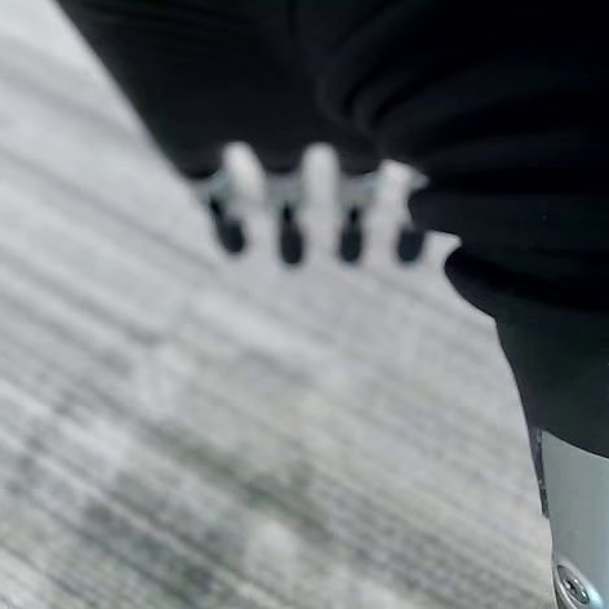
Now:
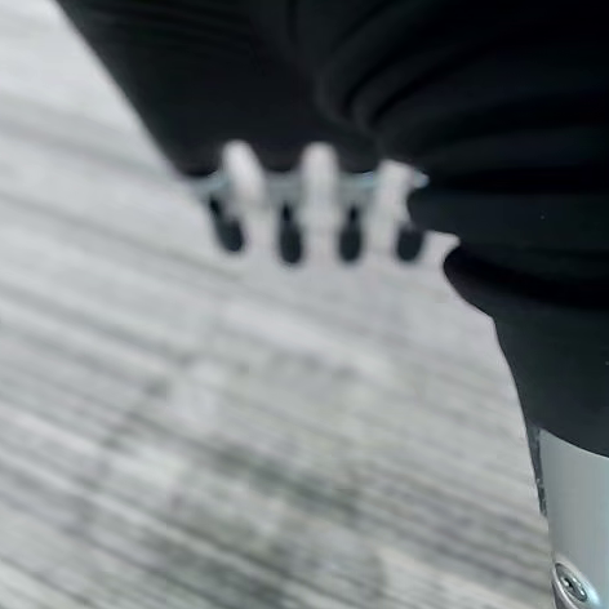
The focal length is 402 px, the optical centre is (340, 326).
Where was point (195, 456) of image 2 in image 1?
[148, 436]
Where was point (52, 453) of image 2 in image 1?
[8, 413]
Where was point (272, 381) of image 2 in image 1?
[233, 375]
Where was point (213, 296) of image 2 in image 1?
[189, 283]
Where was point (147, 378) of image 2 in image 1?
[114, 355]
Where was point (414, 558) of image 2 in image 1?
[335, 557]
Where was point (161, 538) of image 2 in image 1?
[102, 508]
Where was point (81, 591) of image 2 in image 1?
[20, 547]
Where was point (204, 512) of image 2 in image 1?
[147, 490]
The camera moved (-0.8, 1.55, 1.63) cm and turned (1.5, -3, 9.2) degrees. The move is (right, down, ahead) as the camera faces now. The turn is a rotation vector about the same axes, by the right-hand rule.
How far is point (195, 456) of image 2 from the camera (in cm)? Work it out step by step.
In image 1: (148, 436)
Lens distortion: small
Corrected for the turn = (148, 436) rotated by (-1.5, 3, -9.2) degrees = (192, 472)
Parallax in y = 472 - 456 = 16 px
Pixels from centre = 472 - 326 = 146 px
Depth = (focal length * move down - pixels from centre * move ahead) / parallax = (402 * 1.55 - 146 * 1.63) / 16 = (623.1 - 237.98) / 16 = 385.12 / 16 = 24.1 cm
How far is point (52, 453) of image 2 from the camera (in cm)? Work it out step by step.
In image 1: (8, 413)
Lens distortion: small
Corrected for the turn = (8, 413) rotated by (-1.5, 3, -9.2) degrees = (58, 469)
Parallax in y = 469 - 453 = 16 px
Pixels from centre = 469 - 326 = 143 px
Depth = (focal length * move down - pixels from centre * move ahead) / parallax = (402 * 1.55 - 143 * 1.63) / 16 = (623.1 - 233.09) / 16 = 390.01 / 16 = 24.4 cm
